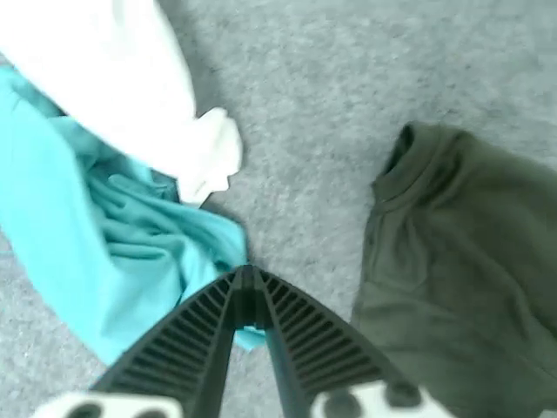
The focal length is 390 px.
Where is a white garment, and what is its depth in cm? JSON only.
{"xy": [105, 58], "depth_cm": 24.9}
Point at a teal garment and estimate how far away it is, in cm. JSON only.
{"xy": [113, 252], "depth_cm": 22.9}
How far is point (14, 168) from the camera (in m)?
0.246
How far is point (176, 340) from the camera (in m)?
0.093
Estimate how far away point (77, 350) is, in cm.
29.1
